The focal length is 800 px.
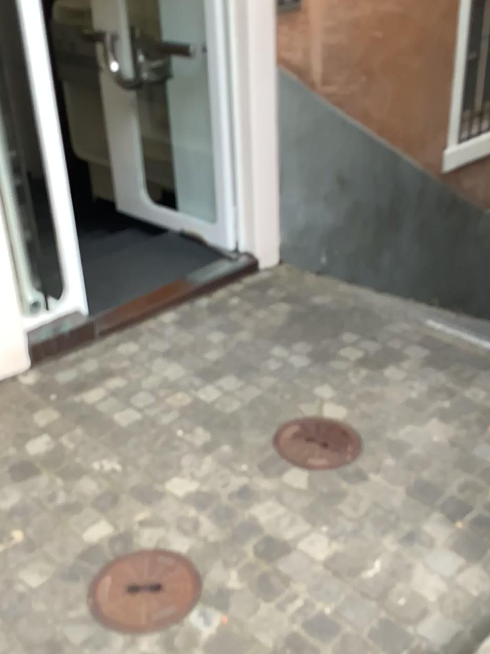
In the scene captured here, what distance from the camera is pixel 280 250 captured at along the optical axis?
4151 mm

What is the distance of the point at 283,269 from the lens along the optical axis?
13.6 ft

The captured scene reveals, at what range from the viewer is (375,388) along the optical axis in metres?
3.10

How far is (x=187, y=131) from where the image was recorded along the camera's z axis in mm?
4094

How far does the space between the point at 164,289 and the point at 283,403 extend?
1.03 metres

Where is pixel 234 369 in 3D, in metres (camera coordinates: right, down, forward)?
(-0.05, 0.17, 3.25)

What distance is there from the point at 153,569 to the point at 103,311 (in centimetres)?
157

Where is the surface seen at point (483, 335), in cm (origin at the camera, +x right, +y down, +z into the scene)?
(105, 3, 356)

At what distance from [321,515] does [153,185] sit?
272 centimetres

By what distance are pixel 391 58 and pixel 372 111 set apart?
0.30m

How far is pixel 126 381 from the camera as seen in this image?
10.4ft

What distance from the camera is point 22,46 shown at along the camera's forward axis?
9.50 ft

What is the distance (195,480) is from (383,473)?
0.61m

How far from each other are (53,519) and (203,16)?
236cm

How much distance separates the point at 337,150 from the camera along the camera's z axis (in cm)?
418

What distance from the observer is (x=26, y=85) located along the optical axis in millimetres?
2977

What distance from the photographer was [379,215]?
4676 millimetres

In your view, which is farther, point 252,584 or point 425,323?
point 425,323

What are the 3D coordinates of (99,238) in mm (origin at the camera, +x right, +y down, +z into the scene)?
(-840, -508, 4615)
